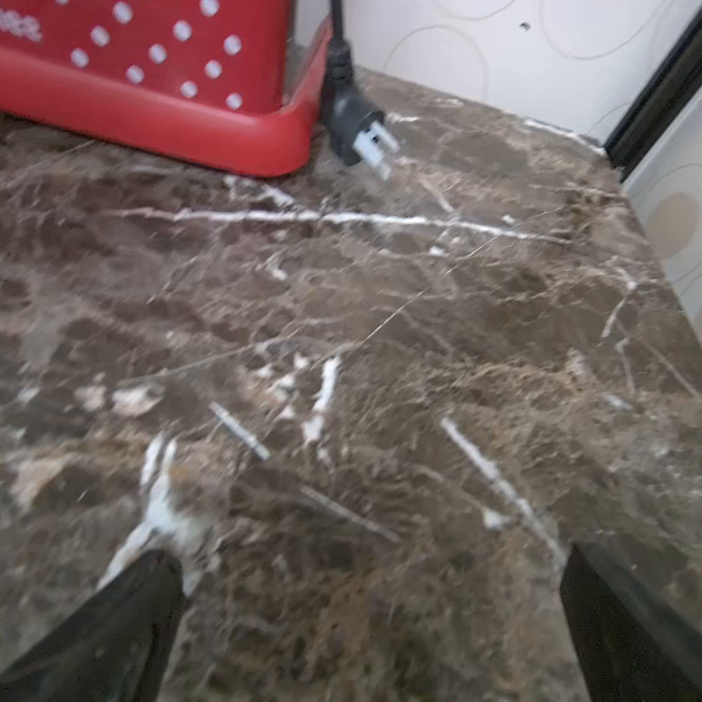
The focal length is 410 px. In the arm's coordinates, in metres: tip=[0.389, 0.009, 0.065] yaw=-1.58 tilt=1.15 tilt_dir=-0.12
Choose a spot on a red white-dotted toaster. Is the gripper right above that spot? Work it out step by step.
Red white-dotted toaster: at (75, 46)
Going straight down, the gripper lands at: (333, 602)
Error right in the image ≈ -0.141 m
Error up in the image ≈ 0.188 m
Image right, in the arm's axes = (cos(yaw), sin(yaw)) = (cos(-1.58), sin(-1.58)) = (-0.009, -1.000)
Image up, in the arm's axes = (-sin(yaw), cos(yaw)) = (1.000, -0.009)
Move = error right × image right + error up × image up = -0.141 × (-0.009, -1.000) + 0.188 × (1.000, -0.009) = (0.189, 0.139) m
New position = tip + move = (0.389, 0.009) + (0.189, 0.139) = (0.578, 0.148) m
Distance to move = √(0.189² + 0.139²) = 0.235 m
Lined up (within 0.02 m)? 0.235 ≥ 0.02, so no
